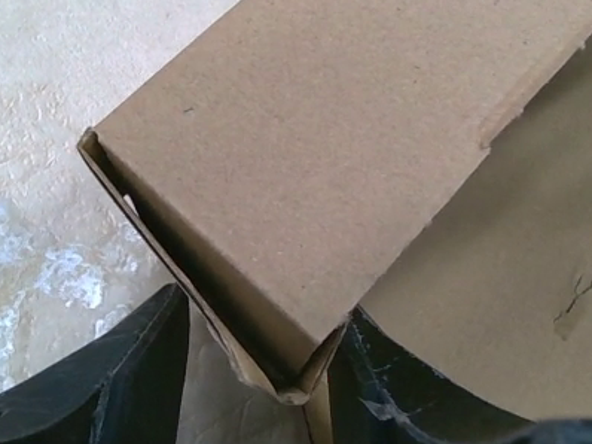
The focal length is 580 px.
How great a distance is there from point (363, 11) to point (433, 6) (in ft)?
0.041

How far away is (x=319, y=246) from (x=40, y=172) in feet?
0.401

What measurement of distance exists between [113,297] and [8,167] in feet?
0.172

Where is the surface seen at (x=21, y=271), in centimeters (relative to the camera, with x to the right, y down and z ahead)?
(-7.9, 1.4, 16.6)

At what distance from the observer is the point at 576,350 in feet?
0.640

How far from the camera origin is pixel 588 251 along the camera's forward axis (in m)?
0.206

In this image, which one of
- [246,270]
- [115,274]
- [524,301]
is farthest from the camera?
[524,301]

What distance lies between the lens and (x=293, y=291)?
88 millimetres

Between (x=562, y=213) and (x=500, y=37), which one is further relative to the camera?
(x=562, y=213)

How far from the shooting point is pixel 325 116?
0.307ft

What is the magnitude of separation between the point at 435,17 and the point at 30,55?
14.6 centimetres

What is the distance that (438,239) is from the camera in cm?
19.5

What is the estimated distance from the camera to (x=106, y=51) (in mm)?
198

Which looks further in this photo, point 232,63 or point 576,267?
point 576,267

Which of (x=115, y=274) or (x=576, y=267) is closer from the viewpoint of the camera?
(x=115, y=274)

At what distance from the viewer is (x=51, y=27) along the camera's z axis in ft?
0.644

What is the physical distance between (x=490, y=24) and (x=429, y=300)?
4.24 inches

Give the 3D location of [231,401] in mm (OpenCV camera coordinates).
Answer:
(-18, 51, 165)

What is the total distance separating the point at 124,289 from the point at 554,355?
140 millimetres

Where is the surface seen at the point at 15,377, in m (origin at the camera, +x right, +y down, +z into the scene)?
(-0.076, 0.042, 0.155)

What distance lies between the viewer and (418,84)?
96 millimetres

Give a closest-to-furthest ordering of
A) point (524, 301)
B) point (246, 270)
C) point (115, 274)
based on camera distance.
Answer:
point (246, 270), point (115, 274), point (524, 301)

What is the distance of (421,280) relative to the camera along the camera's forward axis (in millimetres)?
190
